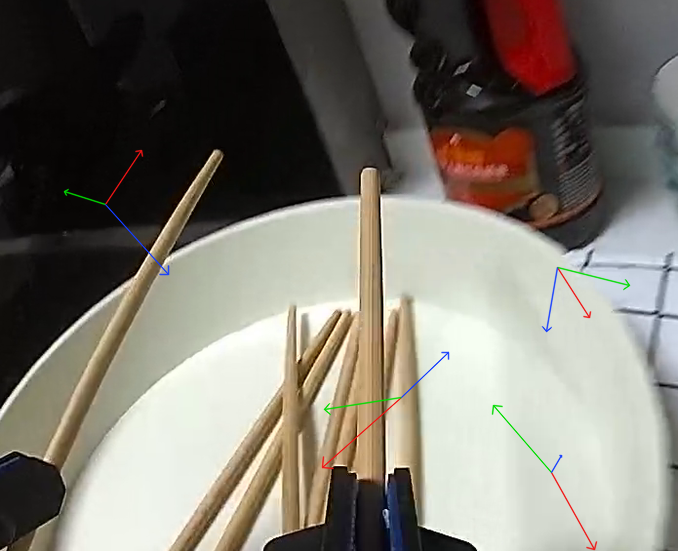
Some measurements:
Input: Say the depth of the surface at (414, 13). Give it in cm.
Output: The depth is 28.1 centimetres.
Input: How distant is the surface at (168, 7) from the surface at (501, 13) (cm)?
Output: 22.0 centimetres or so.
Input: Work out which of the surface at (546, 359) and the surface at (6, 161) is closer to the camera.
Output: The surface at (546, 359), by the look of it.
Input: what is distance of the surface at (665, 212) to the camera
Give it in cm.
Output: It's roughly 33.2 centimetres from the lens.
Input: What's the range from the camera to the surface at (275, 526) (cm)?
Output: Depth: 22.8 centimetres.
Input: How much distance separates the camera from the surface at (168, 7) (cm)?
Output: Estimated at 36.3 centimetres.
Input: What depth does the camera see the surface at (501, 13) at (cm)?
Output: 26.6 centimetres from the camera.
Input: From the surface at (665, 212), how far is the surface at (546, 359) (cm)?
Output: Looks like 16.5 centimetres.
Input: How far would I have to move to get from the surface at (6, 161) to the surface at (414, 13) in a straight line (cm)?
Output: 51.7 centimetres or so.
